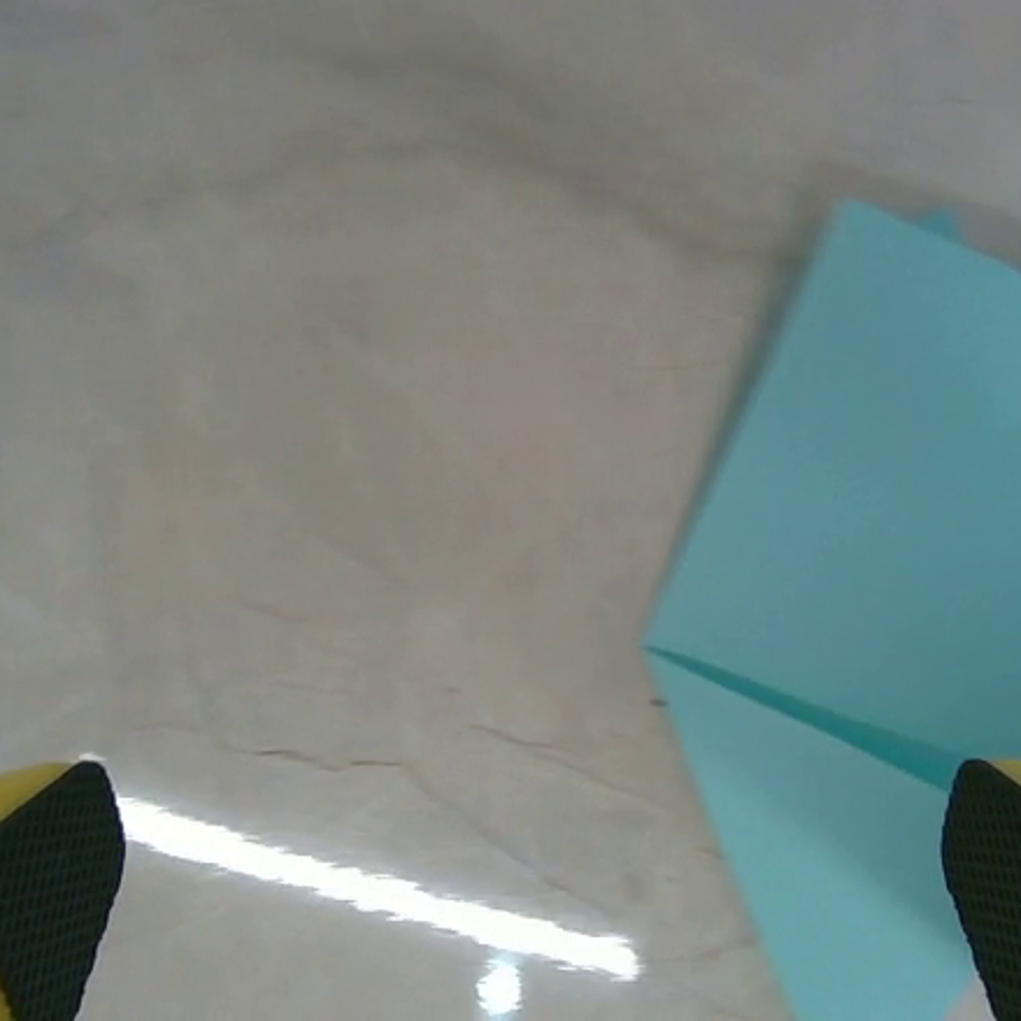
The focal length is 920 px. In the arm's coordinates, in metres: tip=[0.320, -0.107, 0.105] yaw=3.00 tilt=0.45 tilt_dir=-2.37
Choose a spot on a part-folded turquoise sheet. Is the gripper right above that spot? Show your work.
Part-folded turquoise sheet: pixel (977, 463)
Where the gripper would land: (397, 605)
Gap right in the image ~ 0.115 m
Gap up in the image ~ 0.025 m
Image right, in the arm's axes = (cos(yaw), sin(yaw)) = (cos(3.00), sin(3.00)) = (-0.990, 0.141)
Image up, in the arm's axes = (-sin(yaw), cos(yaw)) = (-0.141, -0.990)
Move = gap right * image right + gap up * image up = 0.115 * (-0.990, 0.141) + 0.025 * (-0.141, -0.990) = (-0.117, -0.009) m
New position = tip + move = (0.320, -0.107) + (-0.117, -0.009) = (0.203, -0.116) m
Distance to move = sqrt((-0.117)**2 + (-0.009)**2) = 0.117 m
Lined up (within 0.02 m)? 0.117 >= 0.02, so no
